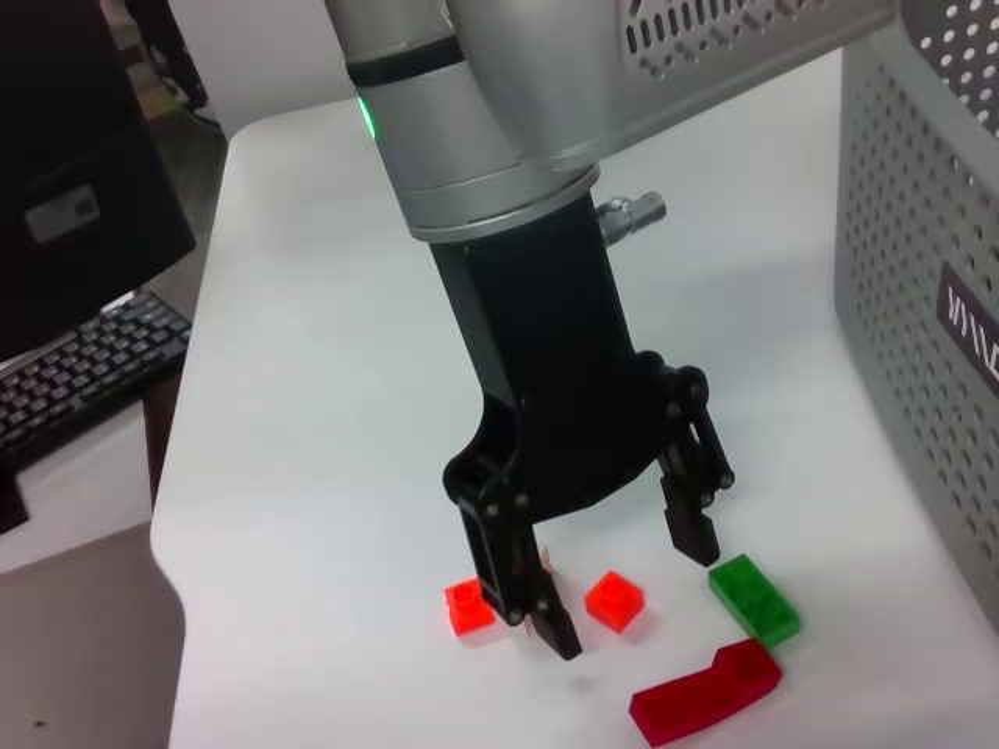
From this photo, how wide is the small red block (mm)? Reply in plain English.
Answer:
The small red block has a width of 19 millimetres.
